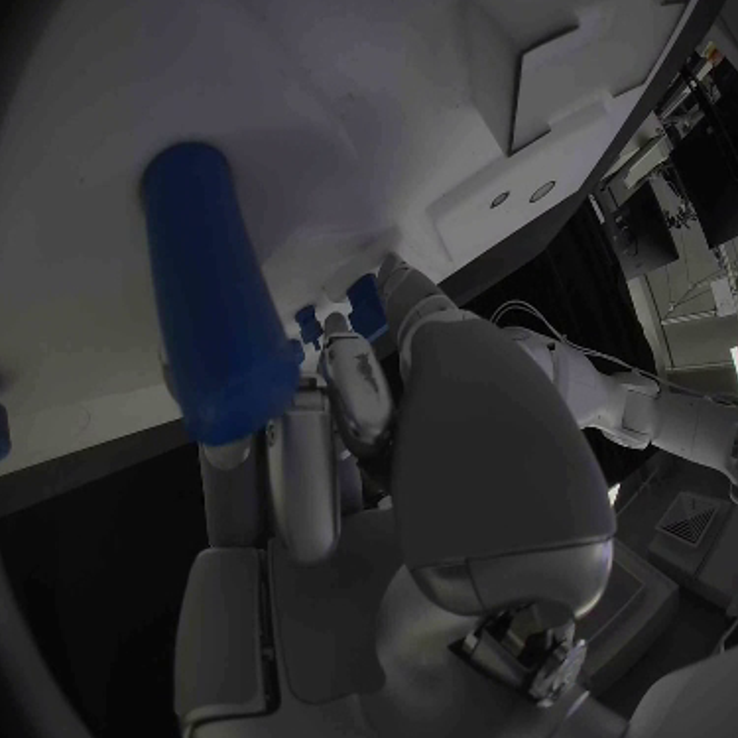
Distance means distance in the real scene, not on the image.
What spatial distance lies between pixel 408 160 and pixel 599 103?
115 mm

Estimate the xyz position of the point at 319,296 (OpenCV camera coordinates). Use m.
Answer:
(-0.030, -0.035, 0.155)

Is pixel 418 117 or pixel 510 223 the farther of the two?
pixel 510 223

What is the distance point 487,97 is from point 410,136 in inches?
1.08

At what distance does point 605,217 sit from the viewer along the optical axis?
0.932m

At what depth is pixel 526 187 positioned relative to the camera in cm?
12.8

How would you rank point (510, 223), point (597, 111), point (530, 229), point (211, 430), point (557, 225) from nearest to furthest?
point (211, 430)
point (597, 111)
point (510, 223)
point (530, 229)
point (557, 225)

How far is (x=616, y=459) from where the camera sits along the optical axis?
0.896 metres

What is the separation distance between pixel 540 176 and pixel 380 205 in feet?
0.350

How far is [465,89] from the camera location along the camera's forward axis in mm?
60

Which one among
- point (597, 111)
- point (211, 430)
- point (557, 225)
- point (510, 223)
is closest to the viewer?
point (211, 430)

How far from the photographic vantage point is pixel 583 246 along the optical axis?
0.985 metres

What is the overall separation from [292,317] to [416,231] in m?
0.086

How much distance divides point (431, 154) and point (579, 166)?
15.0 cm

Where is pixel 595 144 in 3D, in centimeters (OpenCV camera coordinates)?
(14.8, -12.0, 10.7)

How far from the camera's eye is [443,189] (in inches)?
4.43

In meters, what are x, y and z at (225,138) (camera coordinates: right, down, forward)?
(-0.026, -0.032, 0.036)

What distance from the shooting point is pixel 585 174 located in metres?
0.156

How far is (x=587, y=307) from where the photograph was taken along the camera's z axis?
962 mm

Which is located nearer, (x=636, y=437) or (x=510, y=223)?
(x=510, y=223)

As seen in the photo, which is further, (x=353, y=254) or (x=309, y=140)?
(x=353, y=254)

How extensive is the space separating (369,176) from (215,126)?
0.201 ft

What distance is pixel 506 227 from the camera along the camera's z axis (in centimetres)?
19.6
